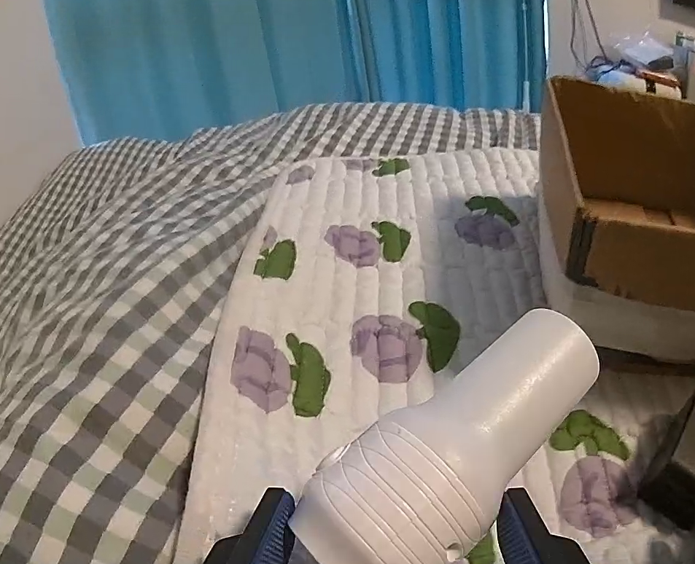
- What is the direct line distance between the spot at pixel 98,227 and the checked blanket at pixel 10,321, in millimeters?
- about 113 mm
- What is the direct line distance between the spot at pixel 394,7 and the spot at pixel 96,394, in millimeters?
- about 2254 mm
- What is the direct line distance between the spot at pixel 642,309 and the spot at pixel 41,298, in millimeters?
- about 344 mm
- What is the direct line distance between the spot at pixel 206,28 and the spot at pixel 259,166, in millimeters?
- about 991 mm
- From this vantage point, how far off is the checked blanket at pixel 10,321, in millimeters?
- about 261 mm
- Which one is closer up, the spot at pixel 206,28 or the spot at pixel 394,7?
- the spot at pixel 206,28
